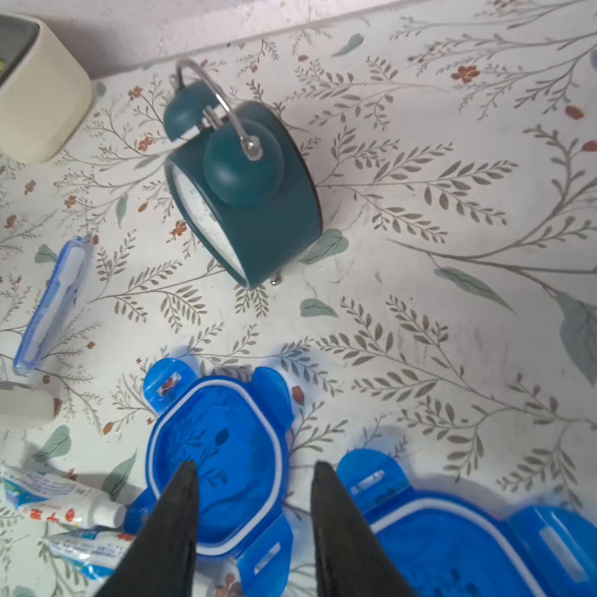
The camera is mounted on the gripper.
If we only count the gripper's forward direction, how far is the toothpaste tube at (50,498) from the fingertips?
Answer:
6.9 cm.
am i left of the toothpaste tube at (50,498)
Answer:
No.
